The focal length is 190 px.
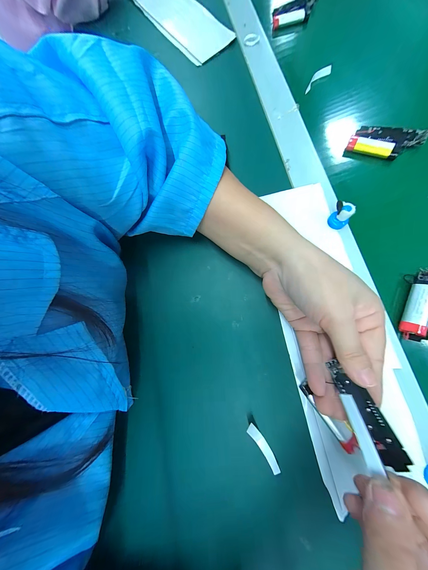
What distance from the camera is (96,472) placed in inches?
6.18

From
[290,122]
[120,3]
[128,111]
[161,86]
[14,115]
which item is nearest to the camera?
[14,115]

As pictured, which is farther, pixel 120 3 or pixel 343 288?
pixel 120 3

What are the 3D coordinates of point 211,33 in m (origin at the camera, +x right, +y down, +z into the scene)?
(-0.004, -0.483, 0.368)

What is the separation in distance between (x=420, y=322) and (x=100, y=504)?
1.008 feet

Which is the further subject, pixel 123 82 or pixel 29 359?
pixel 123 82

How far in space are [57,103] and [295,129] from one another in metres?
0.251

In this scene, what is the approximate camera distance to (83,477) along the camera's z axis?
5.82 inches

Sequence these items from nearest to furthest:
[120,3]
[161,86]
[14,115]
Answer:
1. [14,115]
2. [161,86]
3. [120,3]

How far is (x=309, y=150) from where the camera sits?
23.4 cm

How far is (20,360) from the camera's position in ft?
0.386

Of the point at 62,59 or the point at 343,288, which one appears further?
the point at 62,59

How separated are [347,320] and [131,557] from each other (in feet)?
0.895

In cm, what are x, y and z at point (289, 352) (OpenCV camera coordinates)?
(7.5, 6.6, 18.8)

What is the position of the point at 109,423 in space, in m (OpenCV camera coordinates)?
(-0.092, 0.122, 0.169)

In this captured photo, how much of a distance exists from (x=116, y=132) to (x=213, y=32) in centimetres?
42.9

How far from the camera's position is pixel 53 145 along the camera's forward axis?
0.124m

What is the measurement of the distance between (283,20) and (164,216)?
0.403 metres

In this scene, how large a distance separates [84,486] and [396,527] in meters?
0.199

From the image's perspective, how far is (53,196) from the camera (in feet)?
0.414

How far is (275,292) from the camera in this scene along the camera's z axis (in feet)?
0.540

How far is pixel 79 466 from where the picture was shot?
144 millimetres

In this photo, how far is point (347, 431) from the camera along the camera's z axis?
0.145 meters
